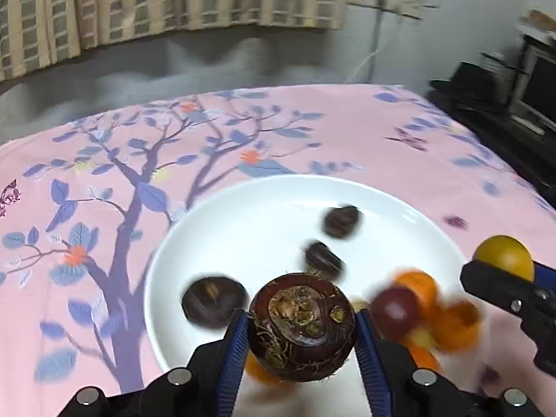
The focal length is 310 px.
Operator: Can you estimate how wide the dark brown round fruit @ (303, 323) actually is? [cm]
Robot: Approx. 3.8 cm
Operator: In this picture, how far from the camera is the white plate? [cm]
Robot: Approx. 27.2 cm
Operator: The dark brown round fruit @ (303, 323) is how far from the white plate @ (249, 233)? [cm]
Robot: Approx. 17.7 cm
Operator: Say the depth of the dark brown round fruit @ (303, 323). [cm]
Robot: Approx. 10.4 cm
